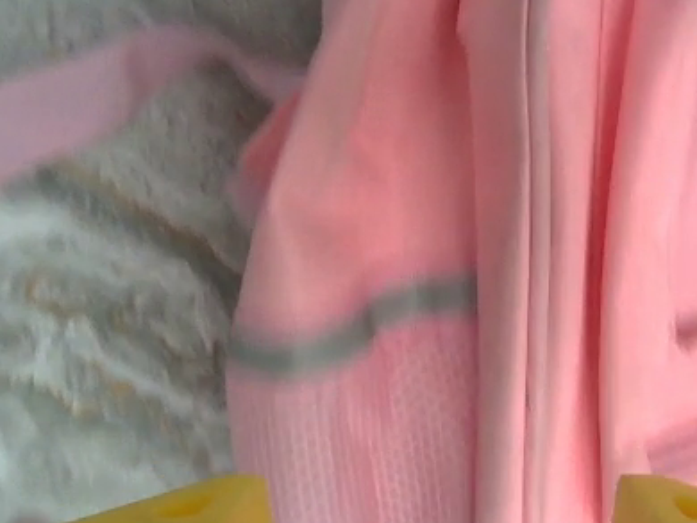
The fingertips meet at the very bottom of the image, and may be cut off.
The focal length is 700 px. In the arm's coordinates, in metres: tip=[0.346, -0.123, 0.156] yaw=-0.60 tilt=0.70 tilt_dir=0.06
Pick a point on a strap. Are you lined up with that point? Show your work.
Strap: pixel (11, 161)
Where the gripper would land if lowered straight down: (282, 417)
Error right in the picture ≈ -0.043 m
Error up in the picture ≈ 0.056 m
Picture right, in the arm's axes = (cos(yaw), sin(yaw)) = (cos(-0.60), sin(-0.60)) = (0.825, -0.565)
Picture up, in the arm's axes = (-sin(yaw), cos(yaw)) = (0.565, 0.825)
Move = error right · picture right + error up · picture up = -0.043 · (0.825, -0.565) + 0.056 · (0.565, 0.825) = (-0.004, 0.070) m
New position = tip + move = (0.346, -0.123) + (-0.004, 0.070) = (0.342, -0.053) m
Distance to move = √((-0.004)² + 0.070²) = 0.070 m
Lined up (within 0.02 m)? 0.070 ≥ 0.02, so no
